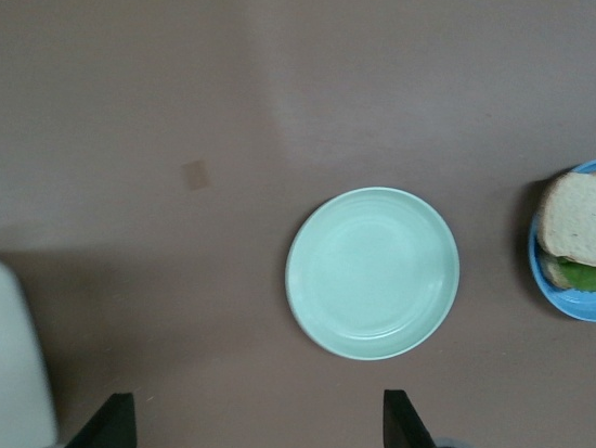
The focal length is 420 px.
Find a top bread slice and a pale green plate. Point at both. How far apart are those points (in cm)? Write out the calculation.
Top bread slice: pixel (584, 227), depth ~ 46.5 cm
Pale green plate: pixel (373, 269), depth ~ 49.4 cm
Offset in the image plane ~ 23.6 cm
Depth offset = 49.4 - 46.5 = 2.9 cm
Total distance = sqrt(offset in the image plane**2 + depth offset**2) = sqrt(23.6**2 + 2.9**2) = 23.8 cm
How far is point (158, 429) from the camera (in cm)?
50.0
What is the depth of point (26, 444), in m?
0.403
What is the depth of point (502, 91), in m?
0.492
